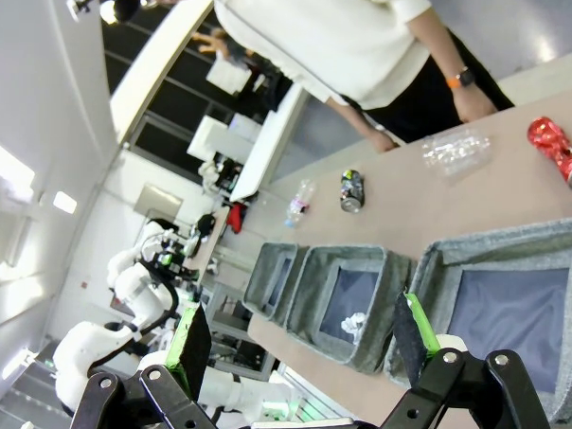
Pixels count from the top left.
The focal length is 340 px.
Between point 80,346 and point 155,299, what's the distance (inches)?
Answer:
11.6 inches.
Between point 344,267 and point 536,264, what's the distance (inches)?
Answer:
18.6 inches.
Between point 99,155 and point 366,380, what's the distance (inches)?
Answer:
218.8 inches.
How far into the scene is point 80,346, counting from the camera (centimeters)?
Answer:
81.7 centimeters.
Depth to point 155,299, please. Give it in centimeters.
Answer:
103.6 centimeters.
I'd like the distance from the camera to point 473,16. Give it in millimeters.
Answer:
1943 millimeters.
